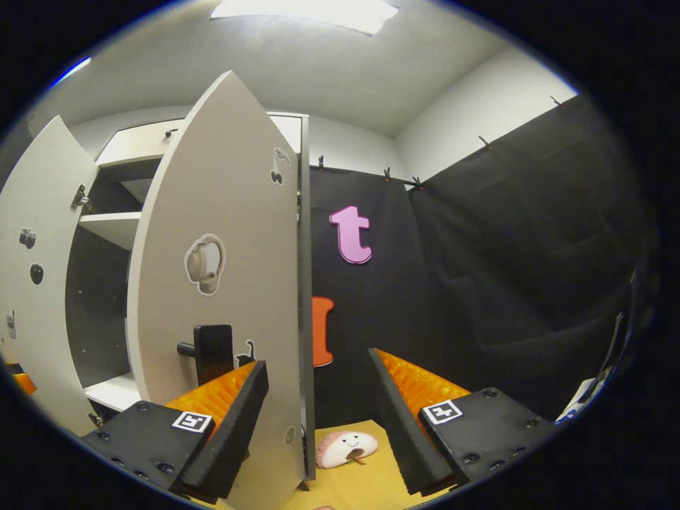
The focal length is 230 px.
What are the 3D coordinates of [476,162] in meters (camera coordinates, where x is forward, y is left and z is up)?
(0.892, -0.694, 0.512)

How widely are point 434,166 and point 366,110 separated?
2.985 ft

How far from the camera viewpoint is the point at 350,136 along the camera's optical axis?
1.99 meters

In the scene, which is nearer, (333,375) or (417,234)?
(333,375)

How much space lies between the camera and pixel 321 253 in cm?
106.6

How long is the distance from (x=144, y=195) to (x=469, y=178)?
136.9cm

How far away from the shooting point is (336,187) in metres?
1.22

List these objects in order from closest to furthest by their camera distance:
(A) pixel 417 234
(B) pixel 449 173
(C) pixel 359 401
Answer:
(C) pixel 359 401
(B) pixel 449 173
(A) pixel 417 234

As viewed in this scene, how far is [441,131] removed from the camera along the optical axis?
1.56m

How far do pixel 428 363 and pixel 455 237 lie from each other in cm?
79.0

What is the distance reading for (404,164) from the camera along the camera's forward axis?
2101 millimetres

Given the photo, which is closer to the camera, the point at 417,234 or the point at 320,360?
the point at 320,360

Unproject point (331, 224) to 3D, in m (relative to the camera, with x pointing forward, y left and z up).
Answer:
(1.137, 0.039, 0.177)

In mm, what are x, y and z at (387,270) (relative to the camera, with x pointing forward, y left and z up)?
(1166, -252, -93)

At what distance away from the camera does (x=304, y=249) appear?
0.39 metres

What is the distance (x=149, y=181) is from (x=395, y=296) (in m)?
1.17

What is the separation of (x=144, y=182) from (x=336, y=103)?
6.468 ft

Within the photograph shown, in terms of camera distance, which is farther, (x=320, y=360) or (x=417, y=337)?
(x=417, y=337)

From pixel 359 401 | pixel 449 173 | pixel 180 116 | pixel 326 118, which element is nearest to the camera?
pixel 180 116

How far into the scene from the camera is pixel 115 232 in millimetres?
340

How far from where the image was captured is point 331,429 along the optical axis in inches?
32.73

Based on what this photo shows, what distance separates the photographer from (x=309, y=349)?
344 mm

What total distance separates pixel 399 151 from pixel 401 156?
8.4 centimetres
